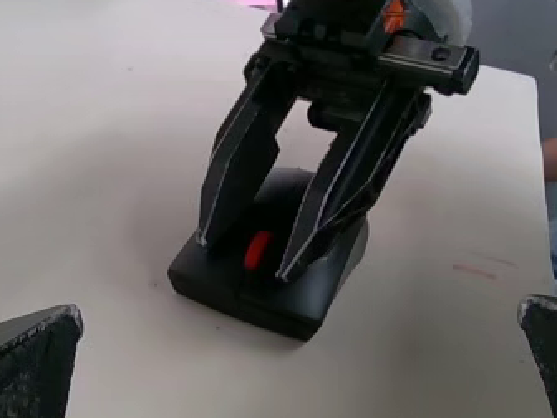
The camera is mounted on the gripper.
The point at <68, 349> further away than the point at <221, 352>?
A) No
B) Yes
A
In this picture, how far from the camera is the point at <282, 332>?
A) 13 cm
B) 22 cm
B
How far into the scene is the point at <237, 284>, counting from the camera?
A) 22 cm
B) 32 cm
A
